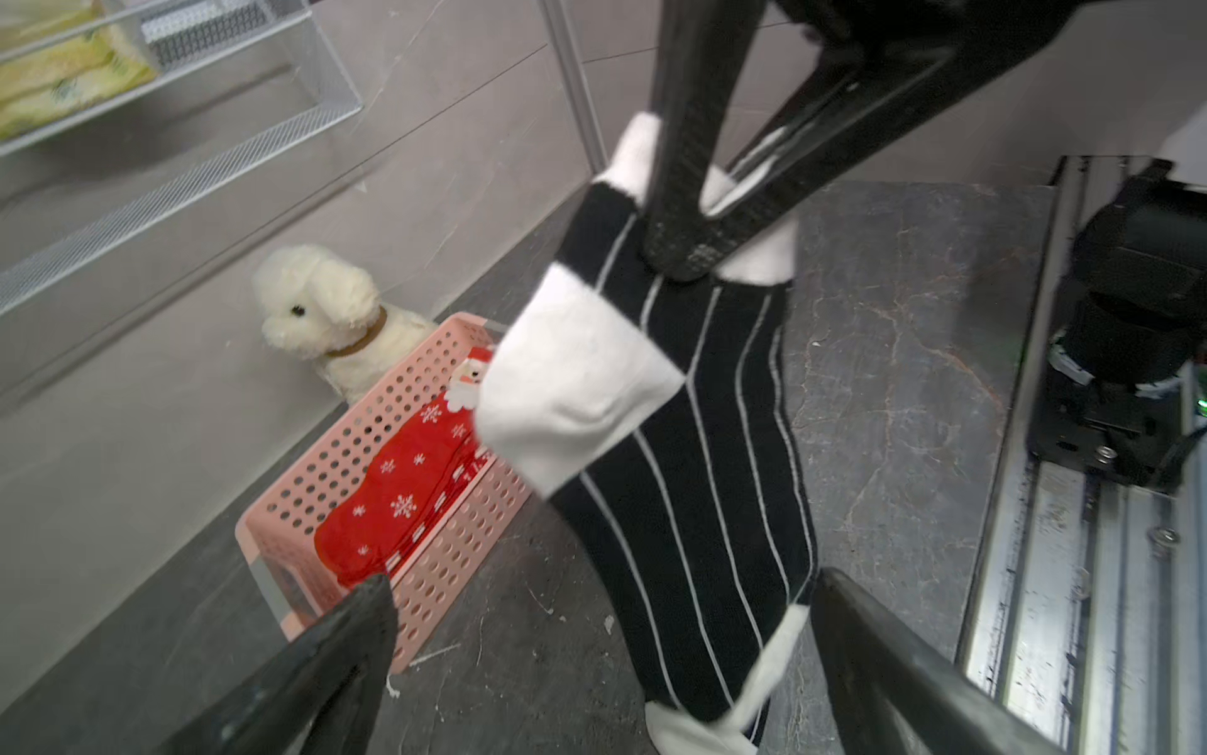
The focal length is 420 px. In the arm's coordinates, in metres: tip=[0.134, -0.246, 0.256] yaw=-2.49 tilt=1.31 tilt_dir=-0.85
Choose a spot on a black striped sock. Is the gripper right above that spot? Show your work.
Black striped sock: pixel (706, 425)
Spot straight below the gripper: (634, 644)
Error right in the picture: about 0.031 m
Error up in the picture: about 0.038 m
Picture right, in the arm's axes = (cos(yaw), sin(yaw)) = (cos(-2.49), sin(-2.49)) = (-0.795, -0.606)
Picture up, in the arm's axes = (-sin(yaw), cos(yaw)) = (0.606, -0.795)
Move = error right * picture right + error up * picture up = 0.031 * (-0.795, -0.606) + 0.038 * (0.606, -0.795) = (-0.002, -0.049) m
New position = tip + move = (0.134, -0.246) + (-0.002, -0.049) = (0.132, -0.295) m
Length of the move = sqrt((-0.002)^2 + (-0.049)^2) = 0.049 m
Lined up (within 0.02 m)? 0.049 >= 0.02, so no
